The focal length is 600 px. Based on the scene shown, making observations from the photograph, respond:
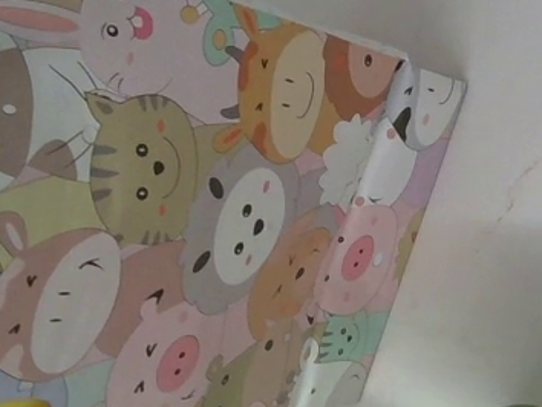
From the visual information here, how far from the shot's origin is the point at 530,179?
29.6cm

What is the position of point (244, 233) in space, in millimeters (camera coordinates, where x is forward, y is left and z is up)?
(253, 10, -12)

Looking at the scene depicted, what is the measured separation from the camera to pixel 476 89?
0.324 metres

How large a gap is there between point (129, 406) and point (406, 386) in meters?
0.176

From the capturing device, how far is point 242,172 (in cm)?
24.1

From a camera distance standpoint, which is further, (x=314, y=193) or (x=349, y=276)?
(x=349, y=276)

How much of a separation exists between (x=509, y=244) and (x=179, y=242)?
0.175 metres

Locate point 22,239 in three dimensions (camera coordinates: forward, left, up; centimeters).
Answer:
(18.8, 7.3, -1.1)

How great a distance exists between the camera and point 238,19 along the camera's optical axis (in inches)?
8.58

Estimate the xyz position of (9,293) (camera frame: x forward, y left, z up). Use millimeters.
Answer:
(190, 78, -27)

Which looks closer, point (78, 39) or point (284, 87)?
point (78, 39)

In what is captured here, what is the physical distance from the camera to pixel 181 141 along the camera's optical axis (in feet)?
0.710

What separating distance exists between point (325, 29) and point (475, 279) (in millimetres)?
160

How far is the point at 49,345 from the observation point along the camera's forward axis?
20.5 centimetres

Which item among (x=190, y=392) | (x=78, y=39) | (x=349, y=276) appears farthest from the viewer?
(x=349, y=276)

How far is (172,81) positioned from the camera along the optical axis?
207 mm

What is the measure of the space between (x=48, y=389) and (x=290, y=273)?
11.6 cm

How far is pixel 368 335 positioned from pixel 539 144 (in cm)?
14.7

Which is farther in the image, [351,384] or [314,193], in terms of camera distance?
[351,384]

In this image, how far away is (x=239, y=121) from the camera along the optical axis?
232mm

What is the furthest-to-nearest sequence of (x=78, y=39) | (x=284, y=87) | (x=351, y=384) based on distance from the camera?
1. (x=351, y=384)
2. (x=284, y=87)
3. (x=78, y=39)

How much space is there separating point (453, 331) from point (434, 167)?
93 mm

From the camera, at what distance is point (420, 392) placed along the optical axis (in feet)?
1.119
